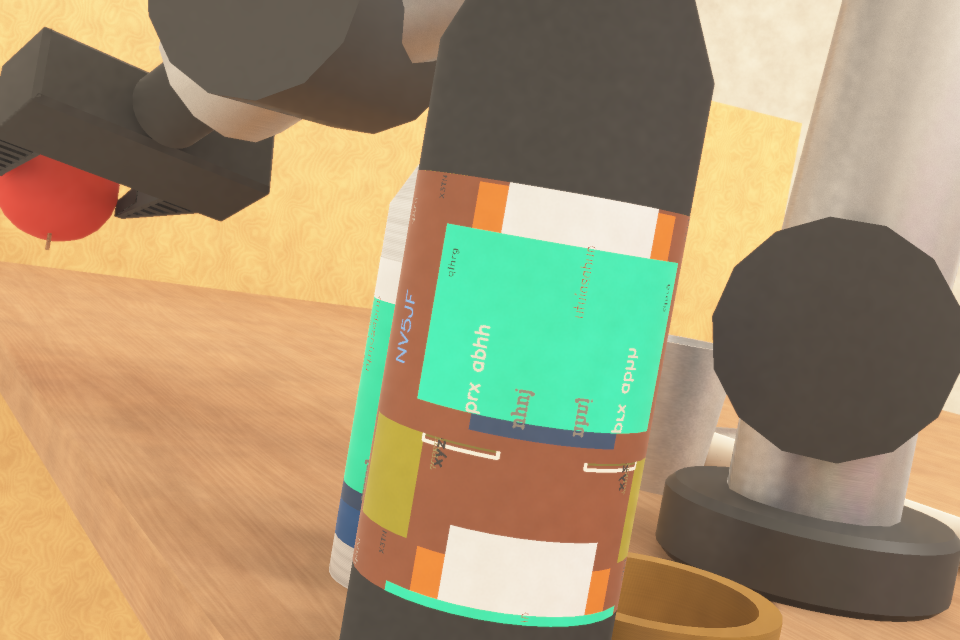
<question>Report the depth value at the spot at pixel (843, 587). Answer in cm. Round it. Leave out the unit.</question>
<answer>53</answer>
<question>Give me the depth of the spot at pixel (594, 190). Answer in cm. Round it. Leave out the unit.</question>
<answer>31</answer>
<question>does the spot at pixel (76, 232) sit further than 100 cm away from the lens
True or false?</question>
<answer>false</answer>
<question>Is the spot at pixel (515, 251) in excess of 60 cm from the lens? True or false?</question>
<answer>false</answer>
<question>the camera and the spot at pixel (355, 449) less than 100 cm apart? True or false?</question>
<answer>true</answer>
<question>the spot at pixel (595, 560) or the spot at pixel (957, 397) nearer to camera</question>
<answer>spot at pixel (595, 560)</answer>
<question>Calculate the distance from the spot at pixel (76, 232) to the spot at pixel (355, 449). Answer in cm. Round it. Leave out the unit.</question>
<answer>36</answer>
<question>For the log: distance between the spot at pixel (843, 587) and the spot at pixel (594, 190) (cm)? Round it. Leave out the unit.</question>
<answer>29</answer>
